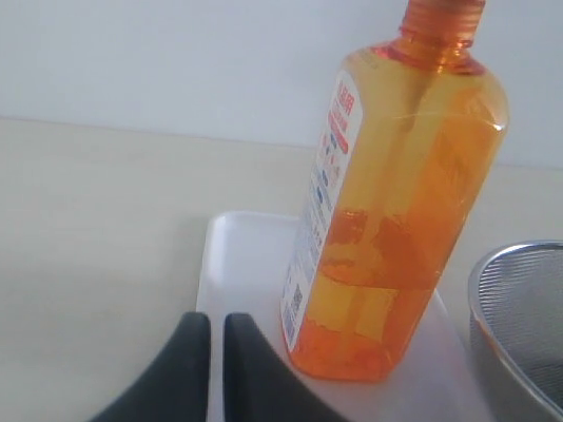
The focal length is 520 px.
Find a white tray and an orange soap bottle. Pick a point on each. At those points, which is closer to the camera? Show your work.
White tray: at (241, 243), depth ~ 46.1 cm
Orange soap bottle: at (394, 211), depth ~ 25.8 cm
Comparison: 25.8 < 46.1
Closer: orange soap bottle
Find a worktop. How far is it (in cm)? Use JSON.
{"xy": [24, 232], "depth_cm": 44.1}
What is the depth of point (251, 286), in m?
0.413
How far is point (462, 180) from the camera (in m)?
0.245
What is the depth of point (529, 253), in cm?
39.5
